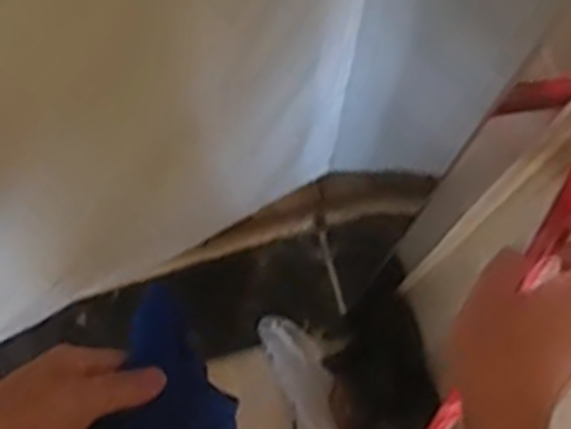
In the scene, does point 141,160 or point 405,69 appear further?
point 405,69

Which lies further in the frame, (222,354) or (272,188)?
(222,354)

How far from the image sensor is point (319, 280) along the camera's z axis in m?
1.474

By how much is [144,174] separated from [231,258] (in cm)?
71.1

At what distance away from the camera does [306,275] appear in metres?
1.473

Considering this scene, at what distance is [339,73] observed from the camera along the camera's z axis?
0.802m

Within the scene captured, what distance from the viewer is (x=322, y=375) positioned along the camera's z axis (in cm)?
139.6

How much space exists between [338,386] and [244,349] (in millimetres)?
168

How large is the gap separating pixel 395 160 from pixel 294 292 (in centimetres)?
35.8

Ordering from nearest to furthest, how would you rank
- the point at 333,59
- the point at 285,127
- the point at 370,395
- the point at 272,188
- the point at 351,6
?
the point at 351,6 → the point at 333,59 → the point at 285,127 → the point at 272,188 → the point at 370,395

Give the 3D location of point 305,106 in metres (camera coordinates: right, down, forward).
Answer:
(0.019, -0.106, 0.838)

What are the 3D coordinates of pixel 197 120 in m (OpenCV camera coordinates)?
(-0.071, -0.075, 0.683)

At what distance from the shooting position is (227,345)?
1.396 meters

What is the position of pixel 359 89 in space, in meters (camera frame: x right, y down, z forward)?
(0.078, -0.132, 0.906)

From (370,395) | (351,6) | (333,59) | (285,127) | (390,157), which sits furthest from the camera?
(370,395)

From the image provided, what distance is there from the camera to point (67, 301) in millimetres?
973

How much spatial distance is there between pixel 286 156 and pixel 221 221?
0.144 m

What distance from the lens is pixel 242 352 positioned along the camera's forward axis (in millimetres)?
1410

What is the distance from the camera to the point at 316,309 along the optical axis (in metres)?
1.448

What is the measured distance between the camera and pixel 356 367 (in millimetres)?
1408

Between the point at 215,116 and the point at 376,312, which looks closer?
the point at 215,116

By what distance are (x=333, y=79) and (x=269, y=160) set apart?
0.158 m

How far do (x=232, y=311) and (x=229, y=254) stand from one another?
0.328 feet
